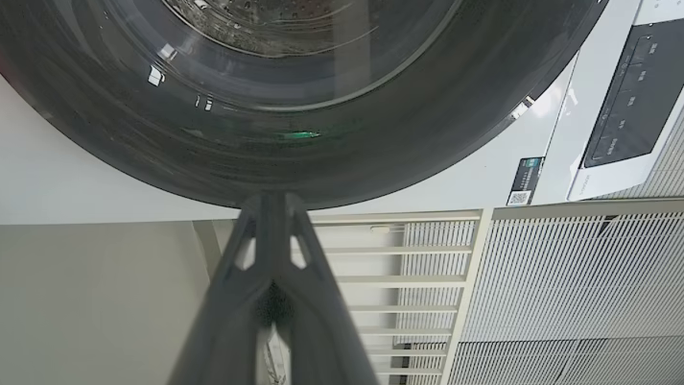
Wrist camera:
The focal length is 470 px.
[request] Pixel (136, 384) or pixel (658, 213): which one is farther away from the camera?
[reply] Comparing pixel (136, 384) with pixel (658, 213), the object at greater depth is pixel (658, 213).
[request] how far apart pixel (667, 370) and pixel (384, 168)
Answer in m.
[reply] distance from pixel (667, 370) to pixel (384, 168) is roughly 2.752 meters
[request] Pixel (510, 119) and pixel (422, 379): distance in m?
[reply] The vector from pixel (510, 119) to pixel (422, 379) has a length of 2.167 meters.
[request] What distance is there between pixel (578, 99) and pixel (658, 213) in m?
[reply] The vector from pixel (578, 99) to pixel (658, 213) has a length of 1.664 meters.
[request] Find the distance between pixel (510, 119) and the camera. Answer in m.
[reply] The camera is separated from pixel (510, 119) by 0.415 meters.
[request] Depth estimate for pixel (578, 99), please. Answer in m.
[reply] The depth of pixel (578, 99) is 0.469 meters.
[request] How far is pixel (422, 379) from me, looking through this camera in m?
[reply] The camera is separated from pixel (422, 379) by 2.345 meters.
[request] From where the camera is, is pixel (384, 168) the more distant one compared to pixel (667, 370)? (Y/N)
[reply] N
